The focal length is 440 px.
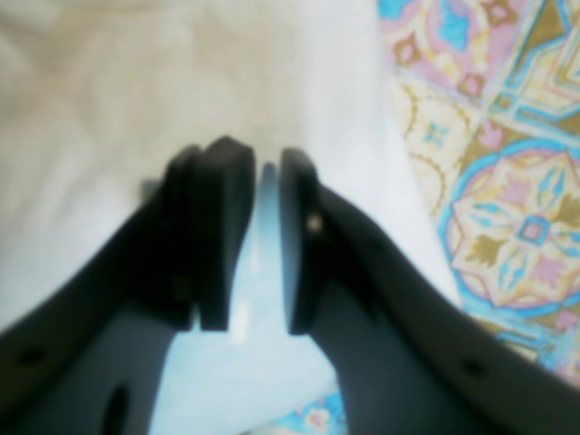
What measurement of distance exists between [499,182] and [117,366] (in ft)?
0.655

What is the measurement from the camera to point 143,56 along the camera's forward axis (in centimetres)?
16.7

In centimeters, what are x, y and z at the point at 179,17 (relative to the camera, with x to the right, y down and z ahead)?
(-4.4, -8.0, 16.7)

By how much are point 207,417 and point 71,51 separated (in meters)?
0.177

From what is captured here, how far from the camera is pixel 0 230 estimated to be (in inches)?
6.30

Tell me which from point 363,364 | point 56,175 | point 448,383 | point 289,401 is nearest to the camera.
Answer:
point 448,383

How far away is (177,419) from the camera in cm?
21.0

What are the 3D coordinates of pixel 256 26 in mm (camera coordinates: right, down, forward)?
(-14, -77, 171)

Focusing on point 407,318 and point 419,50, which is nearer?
point 407,318

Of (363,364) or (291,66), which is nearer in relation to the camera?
(363,364)

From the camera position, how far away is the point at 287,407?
0.219 meters

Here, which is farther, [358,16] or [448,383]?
[358,16]

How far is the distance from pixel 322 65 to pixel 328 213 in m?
0.105

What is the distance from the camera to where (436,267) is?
217 millimetres

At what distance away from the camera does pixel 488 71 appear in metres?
0.207

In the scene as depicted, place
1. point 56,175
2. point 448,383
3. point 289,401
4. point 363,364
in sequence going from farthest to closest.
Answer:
point 289,401 > point 56,175 > point 363,364 > point 448,383

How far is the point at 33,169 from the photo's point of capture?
0.160m

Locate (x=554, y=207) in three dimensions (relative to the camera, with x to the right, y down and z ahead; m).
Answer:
(0.127, -0.005, 0.222)

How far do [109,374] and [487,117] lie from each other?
0.201 m

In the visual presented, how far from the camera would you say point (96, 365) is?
0.060 metres

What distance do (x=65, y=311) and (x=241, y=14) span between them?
14.4 cm

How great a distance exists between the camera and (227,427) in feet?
0.709

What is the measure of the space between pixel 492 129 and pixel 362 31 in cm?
8.0
